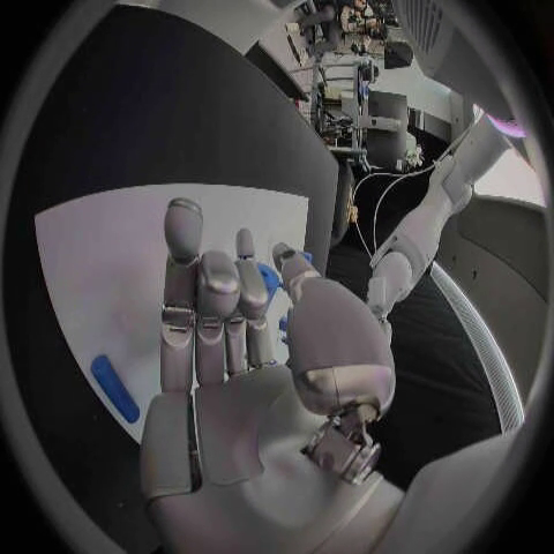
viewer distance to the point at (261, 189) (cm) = 18.3
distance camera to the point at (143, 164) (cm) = 7.1
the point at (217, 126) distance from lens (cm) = 11.1
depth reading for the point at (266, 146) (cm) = 17.4
